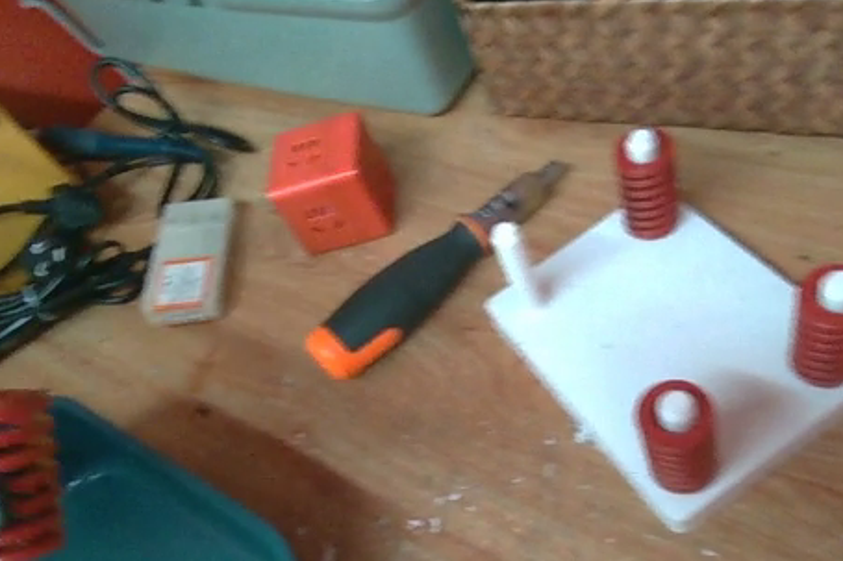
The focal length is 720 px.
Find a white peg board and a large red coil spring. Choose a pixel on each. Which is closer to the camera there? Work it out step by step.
White peg board: at (630, 315), depth ≈ 36.4 cm
Large red coil spring: at (0, 439), depth ≈ 20.9 cm
Depths: 20.9 < 36.4
Answer: large red coil spring
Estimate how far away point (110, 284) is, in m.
0.512
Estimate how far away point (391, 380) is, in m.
0.407
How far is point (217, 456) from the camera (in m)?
0.417
